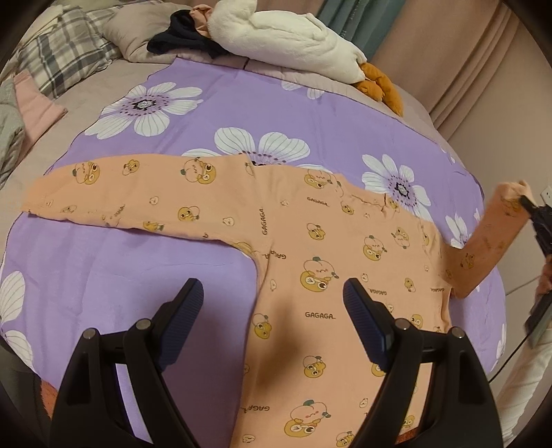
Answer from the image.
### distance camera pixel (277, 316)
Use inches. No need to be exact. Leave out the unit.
7

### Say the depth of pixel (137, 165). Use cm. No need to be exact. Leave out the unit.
23

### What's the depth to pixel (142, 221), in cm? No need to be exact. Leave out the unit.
19

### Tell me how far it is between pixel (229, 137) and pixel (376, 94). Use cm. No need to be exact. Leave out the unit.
62

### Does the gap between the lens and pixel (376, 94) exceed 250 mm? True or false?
true

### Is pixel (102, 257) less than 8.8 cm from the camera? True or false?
false

